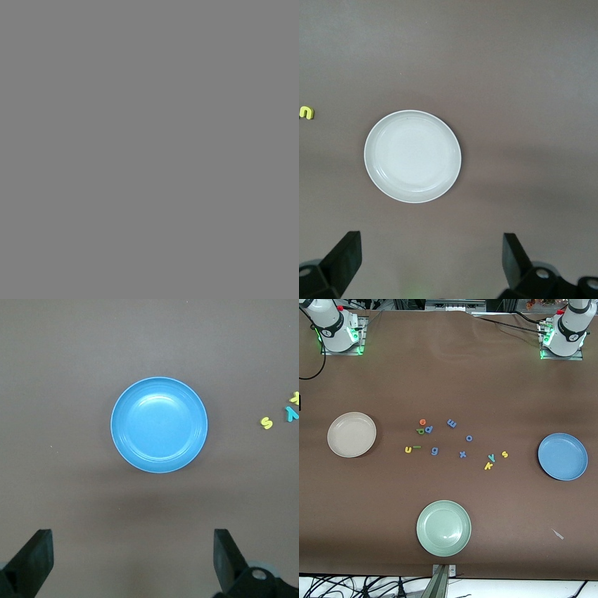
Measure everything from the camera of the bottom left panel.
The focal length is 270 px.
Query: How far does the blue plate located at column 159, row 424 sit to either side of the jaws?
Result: 1.0 in right to line up with the blue plate located at column 159, row 424.
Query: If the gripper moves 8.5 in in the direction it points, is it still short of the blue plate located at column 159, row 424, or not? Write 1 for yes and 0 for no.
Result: 1
